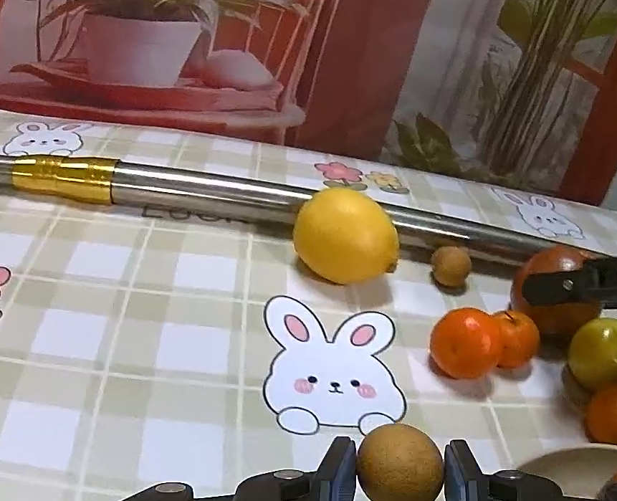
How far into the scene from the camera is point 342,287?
1.046 ft

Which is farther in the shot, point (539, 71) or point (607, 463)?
point (539, 71)

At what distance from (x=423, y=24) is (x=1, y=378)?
58.1cm

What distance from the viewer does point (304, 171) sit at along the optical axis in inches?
17.38

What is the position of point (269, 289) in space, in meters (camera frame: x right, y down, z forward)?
(-0.022, 0.022, 0.304)

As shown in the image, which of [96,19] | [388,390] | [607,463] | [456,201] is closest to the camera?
[607,463]

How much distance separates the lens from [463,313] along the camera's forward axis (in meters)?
0.265

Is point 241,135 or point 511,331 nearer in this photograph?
point 511,331

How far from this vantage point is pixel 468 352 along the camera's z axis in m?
0.256

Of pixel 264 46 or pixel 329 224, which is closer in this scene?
pixel 329 224

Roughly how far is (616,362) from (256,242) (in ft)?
0.749

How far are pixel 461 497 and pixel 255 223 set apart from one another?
27.1 cm

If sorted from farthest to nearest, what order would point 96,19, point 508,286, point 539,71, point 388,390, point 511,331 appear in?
1. point 539,71
2. point 96,19
3. point 508,286
4. point 511,331
5. point 388,390

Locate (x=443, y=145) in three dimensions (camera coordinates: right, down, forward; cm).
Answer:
(18.0, -14.6, 70.3)

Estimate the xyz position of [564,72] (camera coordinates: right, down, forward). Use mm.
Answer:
(336, -254, 641)

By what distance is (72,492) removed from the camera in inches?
7.04

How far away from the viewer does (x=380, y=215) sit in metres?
0.306

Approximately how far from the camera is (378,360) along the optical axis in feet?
0.895

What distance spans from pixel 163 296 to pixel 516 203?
35.4cm

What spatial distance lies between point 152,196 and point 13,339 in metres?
0.135

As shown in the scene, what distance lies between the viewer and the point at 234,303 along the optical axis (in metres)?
0.287

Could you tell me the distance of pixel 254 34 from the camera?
1.939 ft

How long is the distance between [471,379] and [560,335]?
0.080 meters
